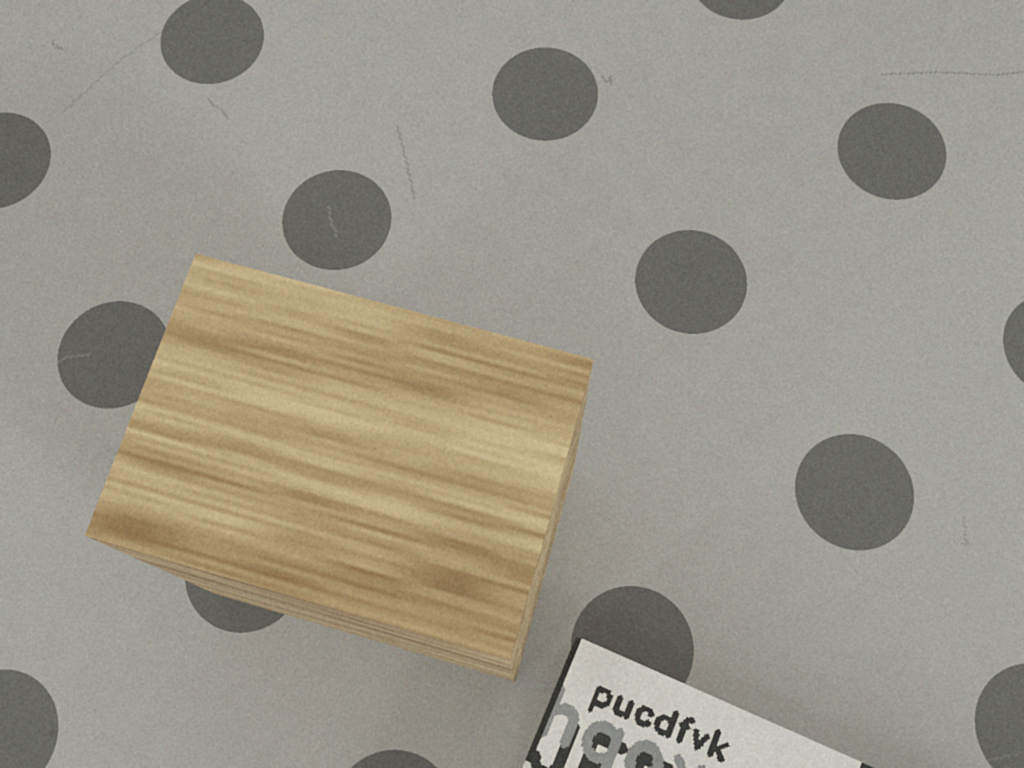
From the camera's point of view, how much farther is pixel 448,97 than the block at 349,464?
97 mm

Need depth of pixel 389,362 from the camera.
166 mm

What's the camera's distance to pixel 931,629?
222 mm

